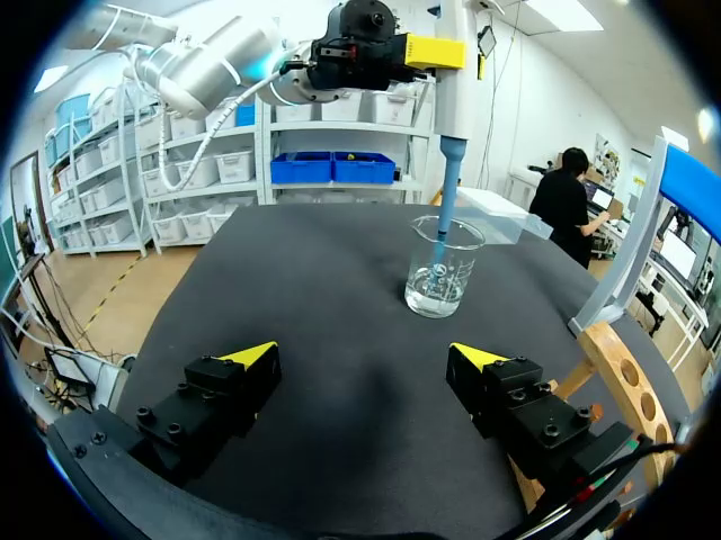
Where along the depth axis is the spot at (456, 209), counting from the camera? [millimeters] 430 mm
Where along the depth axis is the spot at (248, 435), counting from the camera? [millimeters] 110 mm
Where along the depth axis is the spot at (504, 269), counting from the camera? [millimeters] 306 mm
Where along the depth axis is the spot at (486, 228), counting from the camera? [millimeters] 359 mm
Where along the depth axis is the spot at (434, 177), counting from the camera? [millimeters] 2118 mm
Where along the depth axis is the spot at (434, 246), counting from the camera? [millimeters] 181 mm
